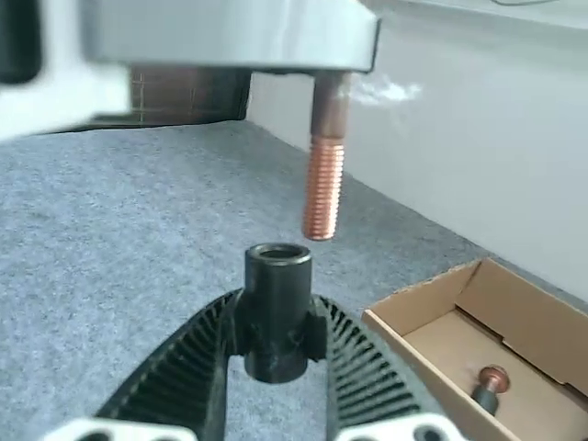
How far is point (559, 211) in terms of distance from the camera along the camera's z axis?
431 mm

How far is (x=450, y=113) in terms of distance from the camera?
1.628 ft

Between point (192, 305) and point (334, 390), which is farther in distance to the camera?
point (192, 305)

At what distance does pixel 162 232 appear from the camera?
1.333 feet

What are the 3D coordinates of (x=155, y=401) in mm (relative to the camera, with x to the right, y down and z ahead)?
(-29, 35, 80)

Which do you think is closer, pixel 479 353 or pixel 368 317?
pixel 368 317

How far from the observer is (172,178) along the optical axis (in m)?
0.52

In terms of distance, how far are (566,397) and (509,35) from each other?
0.35m

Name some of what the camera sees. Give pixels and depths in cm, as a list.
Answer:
- black sleeve (278, 307): 10.5 cm

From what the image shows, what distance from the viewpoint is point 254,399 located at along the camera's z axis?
0.847 ft

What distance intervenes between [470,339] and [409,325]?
0.06 meters

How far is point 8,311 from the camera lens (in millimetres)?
286

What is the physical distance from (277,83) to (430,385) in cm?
59.0

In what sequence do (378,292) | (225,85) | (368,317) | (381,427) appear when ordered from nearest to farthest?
(381,427)
(368,317)
(378,292)
(225,85)

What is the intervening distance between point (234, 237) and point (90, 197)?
0.16 meters

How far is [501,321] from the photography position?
341 millimetres

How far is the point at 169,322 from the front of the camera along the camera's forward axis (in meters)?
0.30

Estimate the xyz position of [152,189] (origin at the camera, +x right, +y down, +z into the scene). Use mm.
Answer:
(-175, -36, 481)
